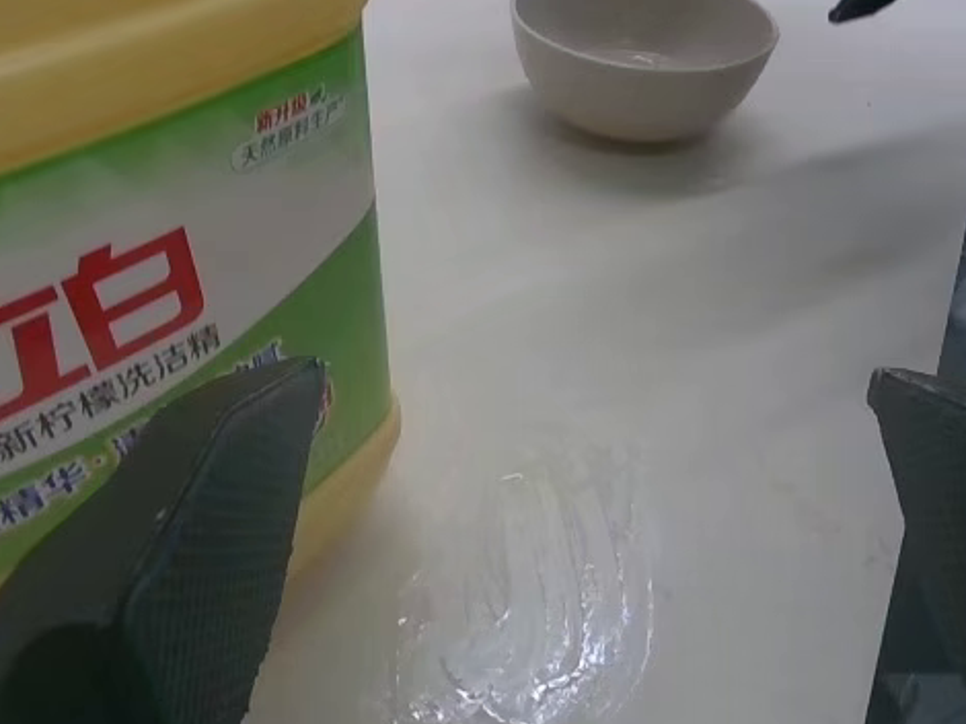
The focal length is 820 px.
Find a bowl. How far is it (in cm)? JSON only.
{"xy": [623, 25], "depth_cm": 43.2}
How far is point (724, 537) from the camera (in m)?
0.246
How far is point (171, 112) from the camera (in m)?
0.111
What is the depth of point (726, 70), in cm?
34.6
